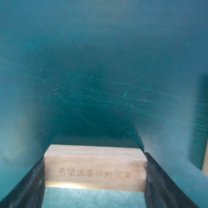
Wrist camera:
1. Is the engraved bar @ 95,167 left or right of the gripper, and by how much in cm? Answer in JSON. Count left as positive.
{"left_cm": -0.6}
